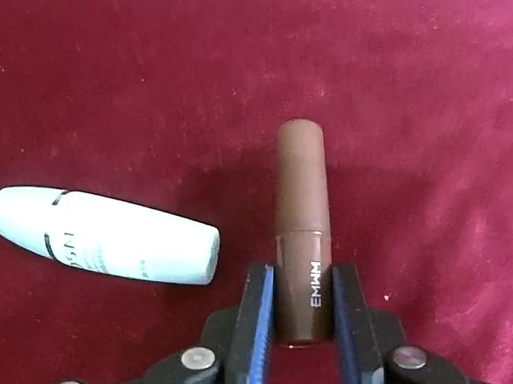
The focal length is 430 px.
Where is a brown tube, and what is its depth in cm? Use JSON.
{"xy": [304, 309], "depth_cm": 11.2}
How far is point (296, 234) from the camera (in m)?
0.12
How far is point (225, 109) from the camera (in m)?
0.18
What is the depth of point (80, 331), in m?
0.13
